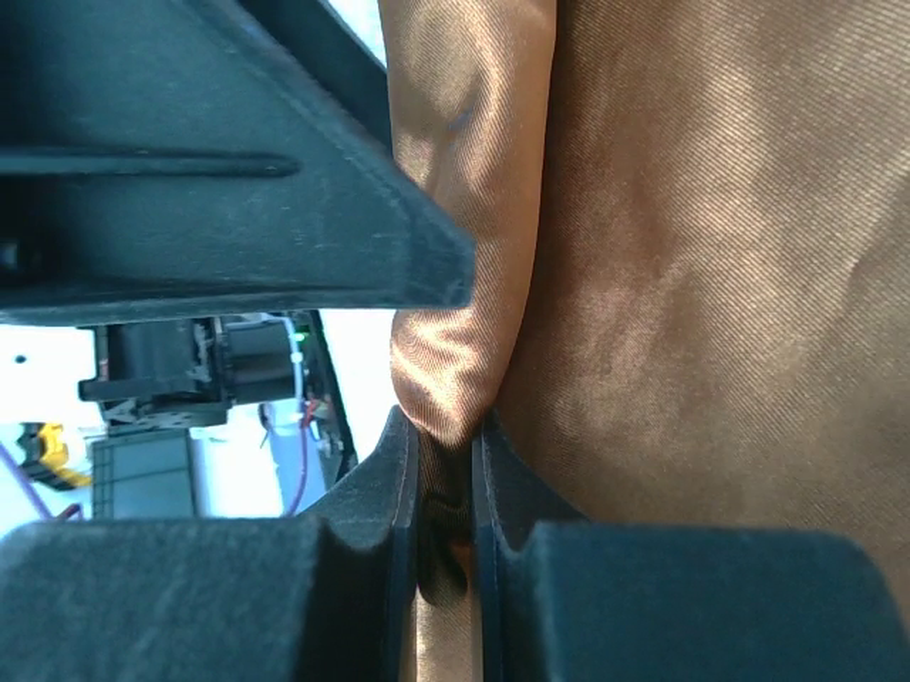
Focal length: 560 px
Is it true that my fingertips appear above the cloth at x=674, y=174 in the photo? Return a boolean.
false
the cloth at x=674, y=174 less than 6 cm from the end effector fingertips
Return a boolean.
false
